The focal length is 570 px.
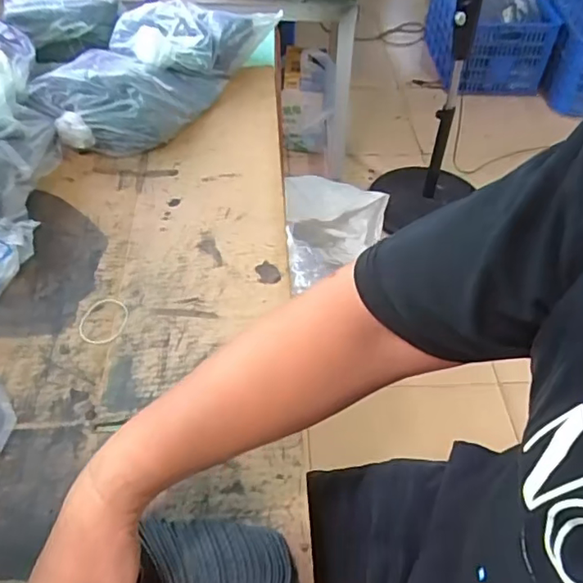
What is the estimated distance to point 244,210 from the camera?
2.364 ft

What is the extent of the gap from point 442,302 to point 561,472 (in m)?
0.100

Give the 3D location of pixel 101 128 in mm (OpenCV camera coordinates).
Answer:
(-263, -226, 784)

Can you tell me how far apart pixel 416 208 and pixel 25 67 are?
1256 millimetres

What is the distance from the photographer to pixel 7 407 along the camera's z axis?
0.539 m

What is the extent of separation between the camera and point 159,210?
29.06 inches

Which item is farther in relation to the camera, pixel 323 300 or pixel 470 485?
pixel 470 485

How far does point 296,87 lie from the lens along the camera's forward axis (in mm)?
1960

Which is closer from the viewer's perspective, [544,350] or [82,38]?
[544,350]

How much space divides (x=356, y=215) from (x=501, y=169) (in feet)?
2.867

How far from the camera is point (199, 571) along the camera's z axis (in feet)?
1.351

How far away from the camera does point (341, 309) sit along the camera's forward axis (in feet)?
1.150

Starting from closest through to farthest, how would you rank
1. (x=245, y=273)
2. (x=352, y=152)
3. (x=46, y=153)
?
1. (x=245, y=273)
2. (x=46, y=153)
3. (x=352, y=152)

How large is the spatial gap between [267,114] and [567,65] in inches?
69.96

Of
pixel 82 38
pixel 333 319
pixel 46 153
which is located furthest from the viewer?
pixel 82 38

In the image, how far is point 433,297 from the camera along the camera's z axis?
0.309 metres

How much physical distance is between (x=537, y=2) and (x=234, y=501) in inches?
93.43

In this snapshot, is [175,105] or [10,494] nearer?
[10,494]

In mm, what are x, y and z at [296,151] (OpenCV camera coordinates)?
(16, -495, 2009)

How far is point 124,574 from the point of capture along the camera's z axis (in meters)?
0.338

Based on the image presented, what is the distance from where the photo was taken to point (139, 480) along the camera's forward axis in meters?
0.341

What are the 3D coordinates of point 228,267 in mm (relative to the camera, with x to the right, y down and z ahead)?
(-73, -28, 654)

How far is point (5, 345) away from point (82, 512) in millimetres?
319
